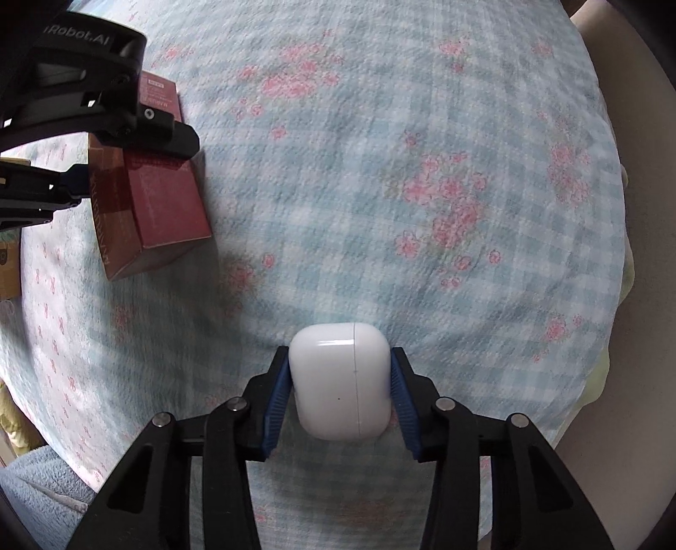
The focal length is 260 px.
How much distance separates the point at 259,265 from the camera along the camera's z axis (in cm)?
11.4

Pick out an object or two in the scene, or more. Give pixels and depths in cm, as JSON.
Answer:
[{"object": "checked bedspread", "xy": [380, 191], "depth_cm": 10.6}, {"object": "white earbud case", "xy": [340, 381], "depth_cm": 9.6}]

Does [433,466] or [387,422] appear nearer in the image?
[387,422]

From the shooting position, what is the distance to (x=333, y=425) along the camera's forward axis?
0.326 feet

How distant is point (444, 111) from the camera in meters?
0.097

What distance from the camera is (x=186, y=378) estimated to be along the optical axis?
0.126 meters

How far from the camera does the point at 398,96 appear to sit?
0.097 metres

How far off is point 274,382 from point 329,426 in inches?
1.40

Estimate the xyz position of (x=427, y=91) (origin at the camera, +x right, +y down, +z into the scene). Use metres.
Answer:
(0.044, -0.097, 0.095)

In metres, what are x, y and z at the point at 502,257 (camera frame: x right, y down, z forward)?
(0.080, -0.015, 0.108)

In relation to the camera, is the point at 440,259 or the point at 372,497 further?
the point at 372,497

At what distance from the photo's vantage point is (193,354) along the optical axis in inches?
4.84

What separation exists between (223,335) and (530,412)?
194mm

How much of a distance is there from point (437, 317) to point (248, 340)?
92 mm

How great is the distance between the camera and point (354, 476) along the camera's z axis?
5.24 inches

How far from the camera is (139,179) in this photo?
67mm
